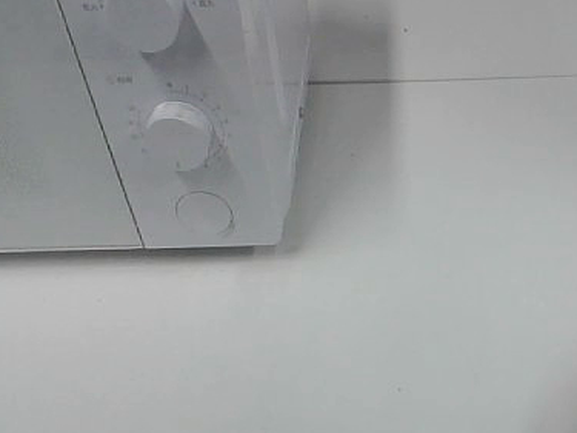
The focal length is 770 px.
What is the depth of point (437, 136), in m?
0.569
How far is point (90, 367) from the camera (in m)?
0.423
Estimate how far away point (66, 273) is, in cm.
47.7
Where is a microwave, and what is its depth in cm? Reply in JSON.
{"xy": [86, 117], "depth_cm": 40.2}
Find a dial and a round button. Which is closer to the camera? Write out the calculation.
Dial: pixel (145, 16), depth ≈ 35.2 cm
Round button: pixel (203, 213), depth ≈ 44.1 cm
Compare the depths: 35.2 < 44.1
Closer: dial
